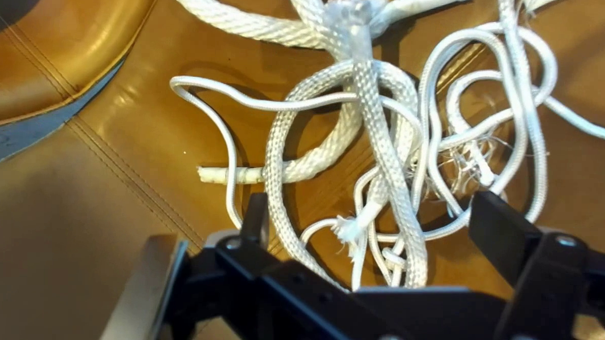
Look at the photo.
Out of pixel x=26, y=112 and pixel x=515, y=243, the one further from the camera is pixel x=26, y=112.
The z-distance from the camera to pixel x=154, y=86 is 33.0 cm.
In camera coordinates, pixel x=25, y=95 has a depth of 30.5 cm.
